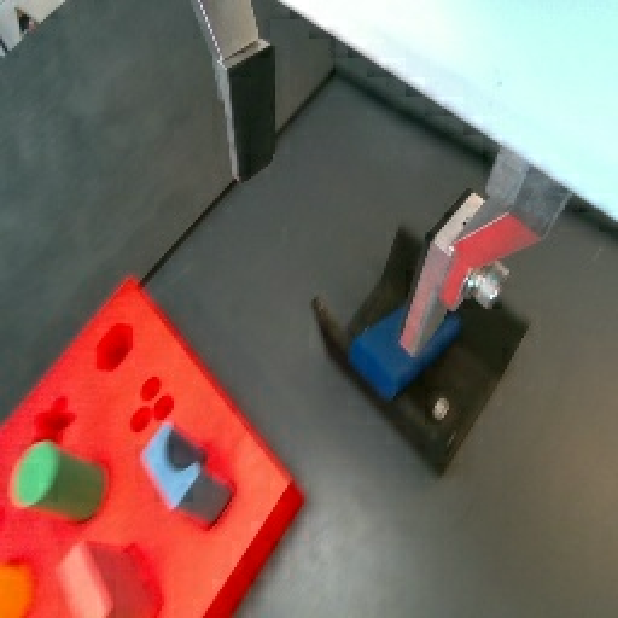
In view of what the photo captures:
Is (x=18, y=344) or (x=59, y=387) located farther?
(x=18, y=344)

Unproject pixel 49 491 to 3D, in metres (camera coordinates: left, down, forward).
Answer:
(0.167, 0.089, 0.248)

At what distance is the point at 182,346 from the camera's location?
0.33 metres

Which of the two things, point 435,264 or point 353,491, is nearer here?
point 435,264

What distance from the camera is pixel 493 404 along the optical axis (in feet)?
0.98

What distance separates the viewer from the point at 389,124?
17.27 inches

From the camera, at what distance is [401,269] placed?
0.34m

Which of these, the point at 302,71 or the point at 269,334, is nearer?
the point at 269,334

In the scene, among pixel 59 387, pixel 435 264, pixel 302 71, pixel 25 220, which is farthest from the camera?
pixel 302 71

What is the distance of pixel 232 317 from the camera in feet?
1.27

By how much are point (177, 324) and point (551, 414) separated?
0.34 m

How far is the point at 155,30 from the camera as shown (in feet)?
1.33

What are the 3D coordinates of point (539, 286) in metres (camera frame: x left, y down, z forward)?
(-0.206, -0.017, 0.325)

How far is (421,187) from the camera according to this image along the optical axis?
394mm

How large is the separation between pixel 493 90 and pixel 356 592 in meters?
0.27

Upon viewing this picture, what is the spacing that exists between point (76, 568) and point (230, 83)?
0.22m

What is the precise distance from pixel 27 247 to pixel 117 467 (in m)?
0.21

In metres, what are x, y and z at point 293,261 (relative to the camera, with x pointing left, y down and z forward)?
(0.009, -0.039, 0.395)

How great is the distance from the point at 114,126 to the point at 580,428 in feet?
1.56

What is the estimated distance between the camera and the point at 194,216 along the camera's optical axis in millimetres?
439

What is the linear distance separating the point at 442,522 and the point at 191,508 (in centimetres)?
17.8

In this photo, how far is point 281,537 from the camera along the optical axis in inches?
11.62

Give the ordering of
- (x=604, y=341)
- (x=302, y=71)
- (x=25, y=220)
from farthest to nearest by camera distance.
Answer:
(x=302, y=71)
(x=25, y=220)
(x=604, y=341)
